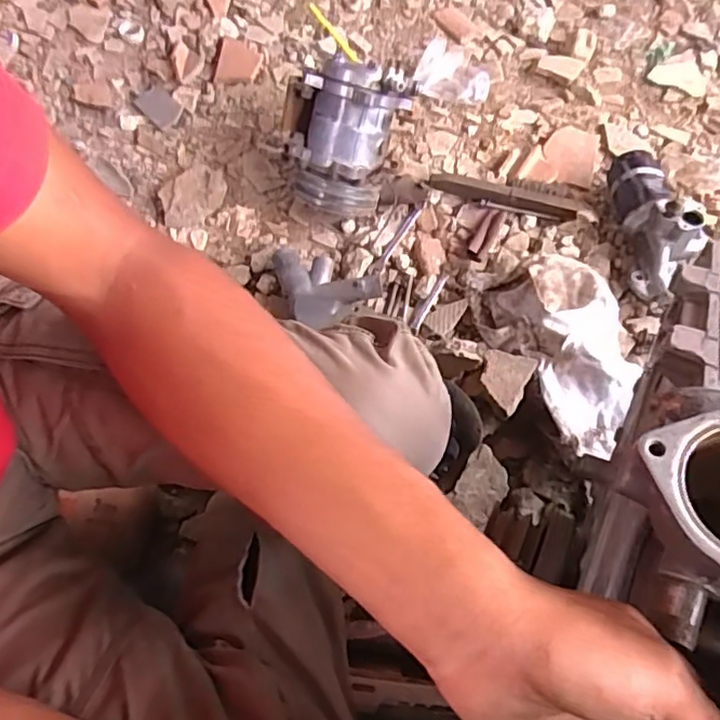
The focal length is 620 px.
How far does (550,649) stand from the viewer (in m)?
0.22

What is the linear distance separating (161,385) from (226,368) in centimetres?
3.4

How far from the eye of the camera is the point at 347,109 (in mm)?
855

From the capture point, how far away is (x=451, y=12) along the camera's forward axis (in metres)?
1.14

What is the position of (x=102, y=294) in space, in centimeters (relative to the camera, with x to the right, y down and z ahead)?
(-12.7, -3.2, 30.6)

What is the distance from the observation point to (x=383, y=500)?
258 mm

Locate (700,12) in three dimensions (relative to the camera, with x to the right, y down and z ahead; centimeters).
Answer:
(63.2, -64.6, 115.3)

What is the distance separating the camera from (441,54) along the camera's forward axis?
42.25 inches

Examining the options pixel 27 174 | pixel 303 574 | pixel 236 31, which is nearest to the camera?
pixel 27 174

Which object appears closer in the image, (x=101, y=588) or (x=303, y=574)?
(x=101, y=588)

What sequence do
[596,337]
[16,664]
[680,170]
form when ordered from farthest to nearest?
[680,170], [596,337], [16,664]

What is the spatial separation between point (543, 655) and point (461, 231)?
0.81 m

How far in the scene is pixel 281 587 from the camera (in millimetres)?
507

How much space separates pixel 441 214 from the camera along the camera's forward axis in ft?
3.22

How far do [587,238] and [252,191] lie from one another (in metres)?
0.53

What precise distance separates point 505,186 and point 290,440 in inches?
31.46

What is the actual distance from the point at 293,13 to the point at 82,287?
103.0 cm

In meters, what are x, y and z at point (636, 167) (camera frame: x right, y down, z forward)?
(0.414, -0.289, 0.929)

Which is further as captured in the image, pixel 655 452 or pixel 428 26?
pixel 428 26

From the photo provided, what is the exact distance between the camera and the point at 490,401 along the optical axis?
819mm

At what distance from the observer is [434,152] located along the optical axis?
40.31 inches

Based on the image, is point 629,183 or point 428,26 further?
point 428,26

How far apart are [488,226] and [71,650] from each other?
770 mm
